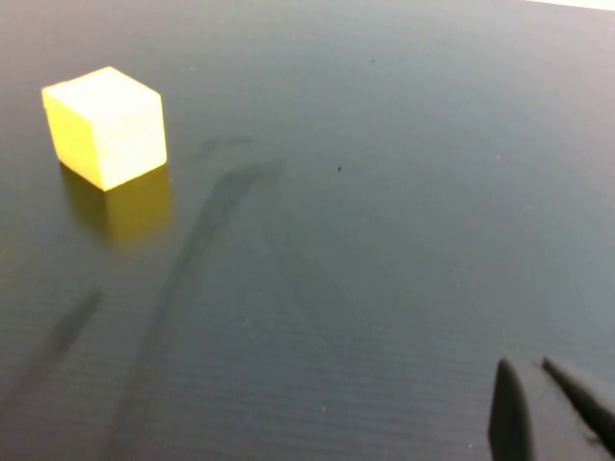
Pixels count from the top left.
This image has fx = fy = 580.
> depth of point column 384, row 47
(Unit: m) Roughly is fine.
0.37 metres.
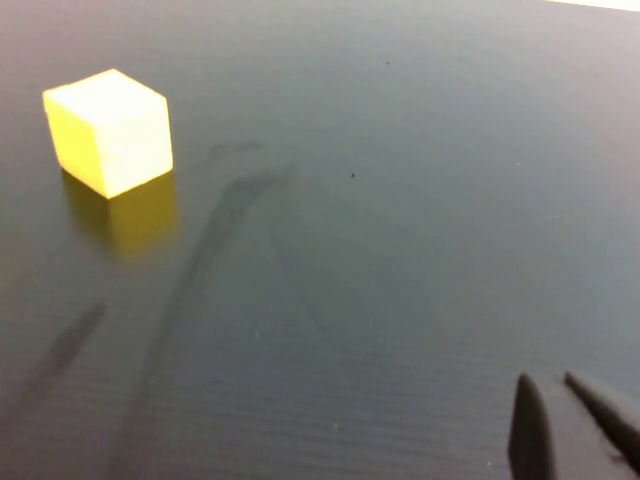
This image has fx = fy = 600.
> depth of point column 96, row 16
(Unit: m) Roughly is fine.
0.36 metres.
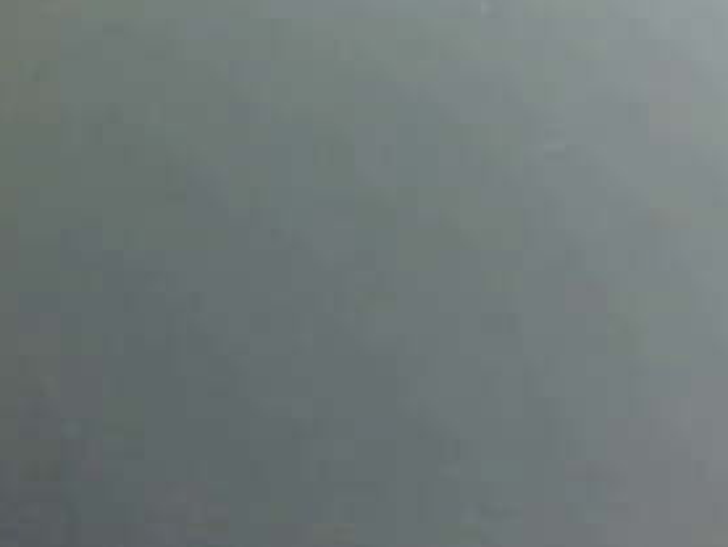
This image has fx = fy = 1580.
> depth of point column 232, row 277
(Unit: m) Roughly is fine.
0.22 metres.
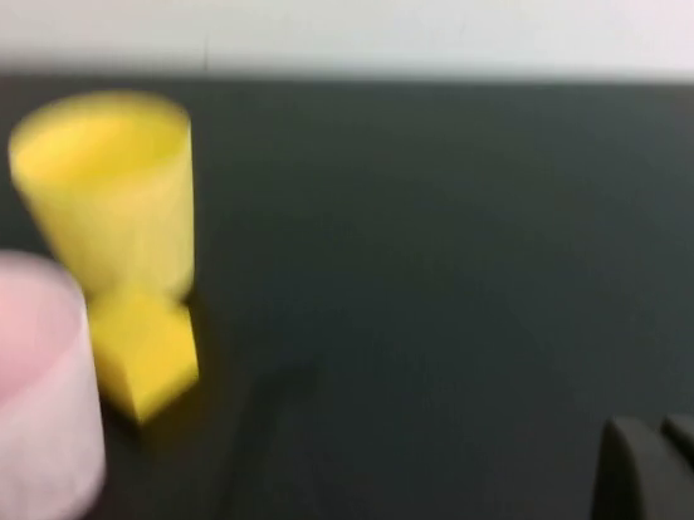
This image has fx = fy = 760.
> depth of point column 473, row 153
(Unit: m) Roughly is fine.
0.45 metres.
